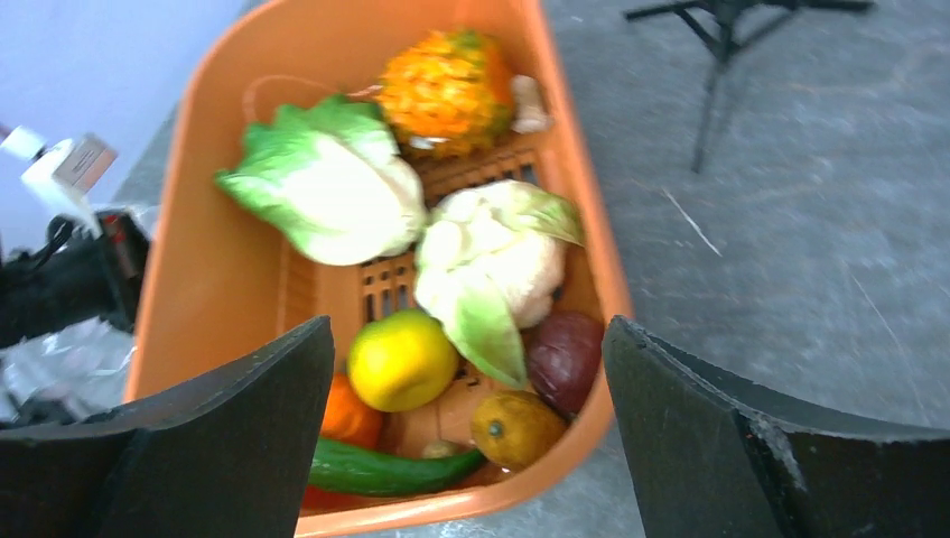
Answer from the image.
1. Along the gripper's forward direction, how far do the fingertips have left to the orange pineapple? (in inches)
approx. 9.4 inches
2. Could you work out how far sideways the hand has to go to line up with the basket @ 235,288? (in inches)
left: 6.9 inches
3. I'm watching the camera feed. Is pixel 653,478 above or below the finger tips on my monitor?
below
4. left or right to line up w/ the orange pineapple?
left
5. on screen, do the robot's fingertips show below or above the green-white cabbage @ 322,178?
below
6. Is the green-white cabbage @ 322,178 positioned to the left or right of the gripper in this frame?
left
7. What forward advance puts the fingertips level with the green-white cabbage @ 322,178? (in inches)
approx. 6.8 inches
